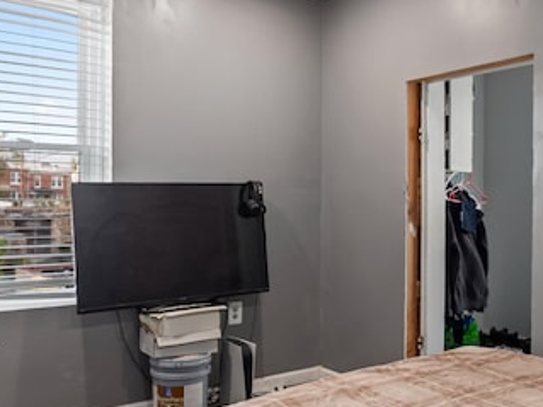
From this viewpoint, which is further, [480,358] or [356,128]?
[356,128]

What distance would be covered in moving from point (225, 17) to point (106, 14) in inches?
28.5

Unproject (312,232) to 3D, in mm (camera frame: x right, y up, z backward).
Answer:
(286, -200, -4320)

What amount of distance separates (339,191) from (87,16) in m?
1.82

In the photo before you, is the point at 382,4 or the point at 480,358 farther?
the point at 382,4

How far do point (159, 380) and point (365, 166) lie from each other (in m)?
1.79

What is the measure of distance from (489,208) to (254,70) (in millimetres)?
2295

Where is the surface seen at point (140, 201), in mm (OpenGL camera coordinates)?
(-688, 5, -3473)

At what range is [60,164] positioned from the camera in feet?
11.5

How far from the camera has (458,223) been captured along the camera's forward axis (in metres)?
4.21

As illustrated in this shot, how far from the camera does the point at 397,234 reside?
3803 mm

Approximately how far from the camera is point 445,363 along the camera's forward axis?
2.56 m

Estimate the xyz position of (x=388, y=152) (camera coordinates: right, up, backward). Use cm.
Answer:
(73, 31, -385)

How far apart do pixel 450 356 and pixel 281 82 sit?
2.23 meters

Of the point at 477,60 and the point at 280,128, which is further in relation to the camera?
the point at 280,128

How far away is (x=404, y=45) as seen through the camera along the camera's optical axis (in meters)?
3.75

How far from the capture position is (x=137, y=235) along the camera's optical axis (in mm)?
3442

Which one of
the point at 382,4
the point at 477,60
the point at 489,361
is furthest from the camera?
the point at 382,4

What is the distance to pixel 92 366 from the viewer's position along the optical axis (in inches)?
139

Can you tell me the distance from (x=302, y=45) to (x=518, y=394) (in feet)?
9.41

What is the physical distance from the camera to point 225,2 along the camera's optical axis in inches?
158

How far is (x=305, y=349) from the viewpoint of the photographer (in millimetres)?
4284

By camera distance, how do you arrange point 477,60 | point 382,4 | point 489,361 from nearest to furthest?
point 489,361 < point 477,60 < point 382,4
